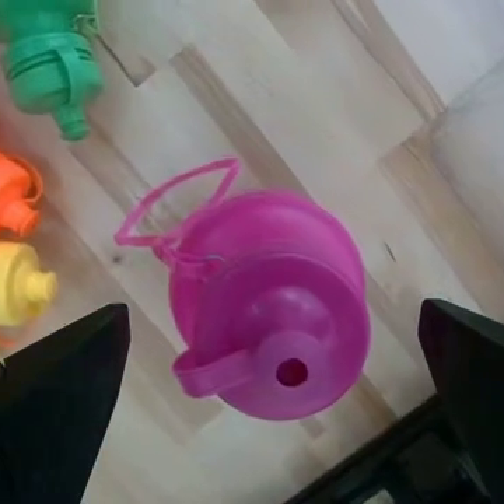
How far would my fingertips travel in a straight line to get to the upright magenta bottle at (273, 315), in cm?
0.5
